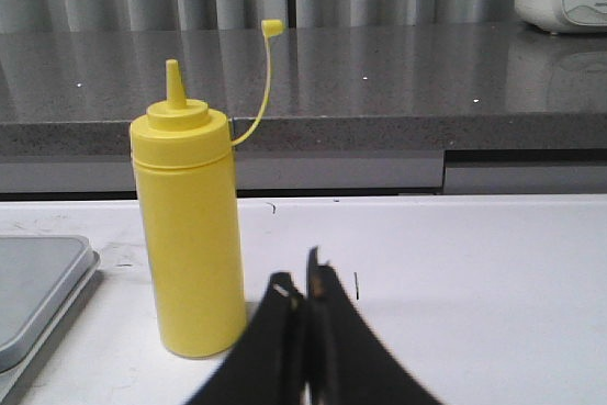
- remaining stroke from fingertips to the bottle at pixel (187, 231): 0.200 m.
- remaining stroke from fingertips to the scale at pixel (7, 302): 0.226 m.
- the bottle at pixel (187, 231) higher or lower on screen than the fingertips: Higher.
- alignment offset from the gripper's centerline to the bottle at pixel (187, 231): Left by 0.071 m / down by 0.086 m.
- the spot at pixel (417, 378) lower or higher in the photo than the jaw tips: Lower.
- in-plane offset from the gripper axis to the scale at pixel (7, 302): Left by 0.207 m / down by 0.156 m.
